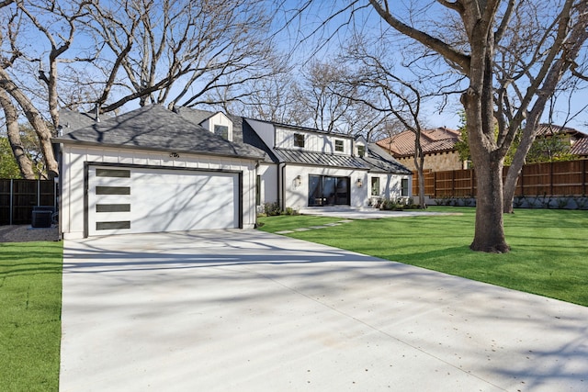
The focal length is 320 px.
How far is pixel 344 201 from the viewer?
61.1 feet

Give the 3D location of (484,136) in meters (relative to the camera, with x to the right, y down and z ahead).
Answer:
(3.65, -1.14, 6.15)

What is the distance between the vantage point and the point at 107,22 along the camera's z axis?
16047 mm

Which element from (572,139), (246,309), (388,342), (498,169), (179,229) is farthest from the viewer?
(572,139)

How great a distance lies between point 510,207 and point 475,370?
1464cm

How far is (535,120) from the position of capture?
11234 millimetres

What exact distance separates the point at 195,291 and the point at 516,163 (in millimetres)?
13666

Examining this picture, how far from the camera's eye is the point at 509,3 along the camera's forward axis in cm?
614

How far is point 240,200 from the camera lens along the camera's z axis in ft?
33.9

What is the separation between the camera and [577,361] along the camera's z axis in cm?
225

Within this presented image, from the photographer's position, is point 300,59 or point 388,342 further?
point 300,59

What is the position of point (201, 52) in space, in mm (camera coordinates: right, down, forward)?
(-5149, -7992, 17891)

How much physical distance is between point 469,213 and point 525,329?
14205 mm

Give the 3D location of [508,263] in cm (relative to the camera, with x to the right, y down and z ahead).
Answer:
(348, 110, 521)

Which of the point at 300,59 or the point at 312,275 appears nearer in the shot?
the point at 312,275

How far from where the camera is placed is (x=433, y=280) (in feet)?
14.3

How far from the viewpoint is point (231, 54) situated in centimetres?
1853

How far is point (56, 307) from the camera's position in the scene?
3.26 metres

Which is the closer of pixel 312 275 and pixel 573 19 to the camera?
pixel 312 275

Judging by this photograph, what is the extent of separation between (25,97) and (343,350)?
16474mm

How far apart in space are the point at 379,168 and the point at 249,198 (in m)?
12.6

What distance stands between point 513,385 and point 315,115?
28.5 meters

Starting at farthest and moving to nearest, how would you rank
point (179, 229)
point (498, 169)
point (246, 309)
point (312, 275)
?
point (179, 229), point (498, 169), point (312, 275), point (246, 309)
